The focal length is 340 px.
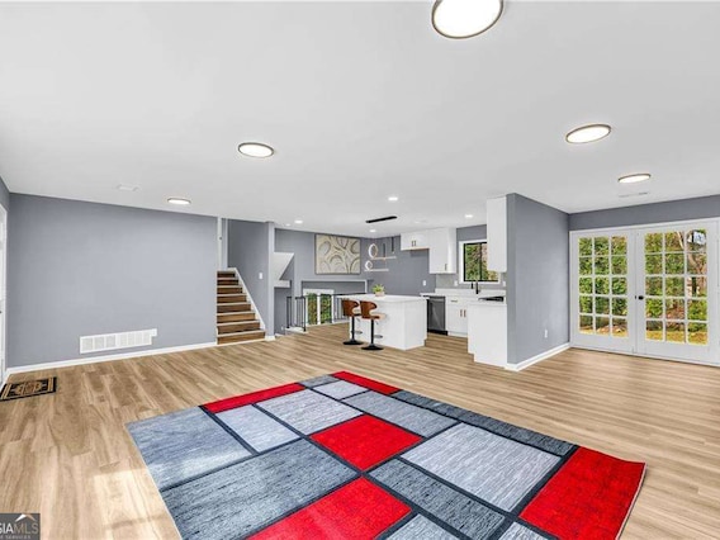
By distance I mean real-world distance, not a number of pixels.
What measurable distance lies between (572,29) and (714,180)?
4.14m

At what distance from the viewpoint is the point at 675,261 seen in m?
5.07

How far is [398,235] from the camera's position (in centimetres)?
930

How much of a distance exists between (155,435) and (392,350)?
3.87m

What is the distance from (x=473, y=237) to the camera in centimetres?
770

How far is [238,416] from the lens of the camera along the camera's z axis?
3116 mm

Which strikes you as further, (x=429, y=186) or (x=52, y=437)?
(x=429, y=186)

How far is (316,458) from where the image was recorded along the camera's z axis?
93.9 inches

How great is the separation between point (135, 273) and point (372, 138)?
190 inches

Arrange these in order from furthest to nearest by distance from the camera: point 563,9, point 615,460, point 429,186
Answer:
point 429,186 > point 615,460 > point 563,9

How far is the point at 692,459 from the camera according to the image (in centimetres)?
234

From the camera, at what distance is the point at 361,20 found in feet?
4.76

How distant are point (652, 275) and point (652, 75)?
4.72 meters

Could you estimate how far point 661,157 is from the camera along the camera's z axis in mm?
3166

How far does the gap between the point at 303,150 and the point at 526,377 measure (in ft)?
12.5

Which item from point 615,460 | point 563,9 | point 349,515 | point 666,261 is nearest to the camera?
point 563,9

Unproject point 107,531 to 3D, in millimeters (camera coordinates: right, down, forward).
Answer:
(-1271, 1315, 1710)

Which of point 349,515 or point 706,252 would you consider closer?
point 349,515

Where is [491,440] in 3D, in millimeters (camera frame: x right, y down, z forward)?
(1026, 1330, 2610)

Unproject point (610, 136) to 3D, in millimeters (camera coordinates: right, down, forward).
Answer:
(2007, -1074, 2662)

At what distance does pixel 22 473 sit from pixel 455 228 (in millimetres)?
7648

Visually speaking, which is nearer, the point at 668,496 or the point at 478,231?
the point at 668,496

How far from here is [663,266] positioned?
5181 mm
